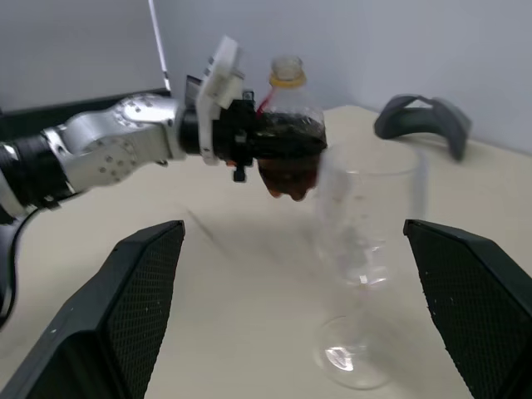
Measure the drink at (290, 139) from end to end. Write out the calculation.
True size: about 12.7 cm
Endpoints: (284, 193), (300, 59)
Size in pixels = sqrt((300 - 284)^2 + (193 - 59)^2) = 135 px
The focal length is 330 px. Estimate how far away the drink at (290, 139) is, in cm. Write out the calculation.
Depth = focal length * true size / size in pixels = 330 * 12.7 / 135 = 31.0 cm
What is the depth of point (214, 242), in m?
0.417
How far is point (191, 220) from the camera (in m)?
0.459
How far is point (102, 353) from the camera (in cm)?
5.8
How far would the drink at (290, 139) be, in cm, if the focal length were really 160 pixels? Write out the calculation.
Depth = focal length * true size / size in pixels = 160 * 12.7 / 135 = 15.1 cm
